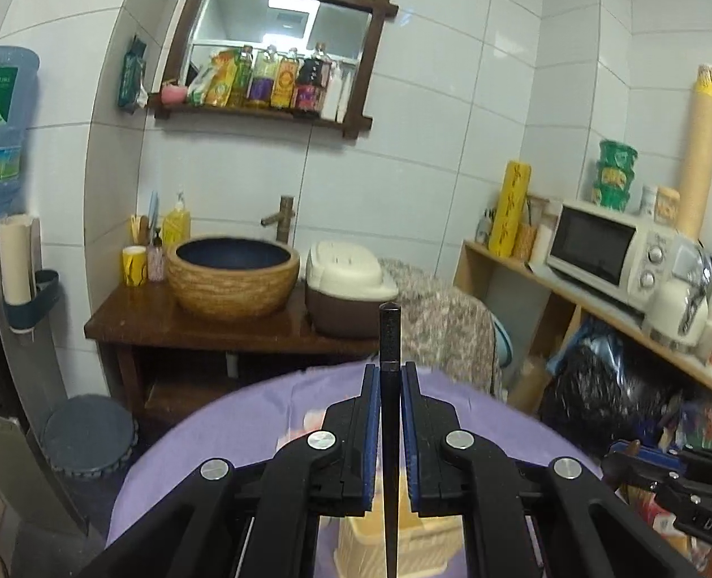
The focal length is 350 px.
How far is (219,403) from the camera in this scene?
540 millimetres

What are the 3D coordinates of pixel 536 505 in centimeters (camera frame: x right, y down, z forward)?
(3.9, 5.0, 5.9)

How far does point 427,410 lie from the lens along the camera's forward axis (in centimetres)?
9.1

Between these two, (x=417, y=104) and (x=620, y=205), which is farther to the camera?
(x=417, y=104)

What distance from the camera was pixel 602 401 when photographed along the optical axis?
66.4 centimetres

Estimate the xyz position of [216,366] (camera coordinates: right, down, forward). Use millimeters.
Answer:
(-464, 256, 1066)

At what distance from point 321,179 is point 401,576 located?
111.3 centimetres

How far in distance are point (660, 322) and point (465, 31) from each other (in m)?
1.223

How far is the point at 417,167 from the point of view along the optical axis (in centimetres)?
121.0

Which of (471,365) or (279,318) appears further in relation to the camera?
(471,365)

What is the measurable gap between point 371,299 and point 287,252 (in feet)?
1.099

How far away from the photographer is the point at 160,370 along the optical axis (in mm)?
970

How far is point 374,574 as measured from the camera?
0.884ft

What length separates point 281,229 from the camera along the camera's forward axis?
3.578ft

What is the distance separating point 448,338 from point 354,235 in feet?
1.734

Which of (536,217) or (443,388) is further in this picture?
(536,217)

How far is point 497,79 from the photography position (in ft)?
3.741

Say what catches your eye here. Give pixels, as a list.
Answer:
- black chopstick [389, 471]
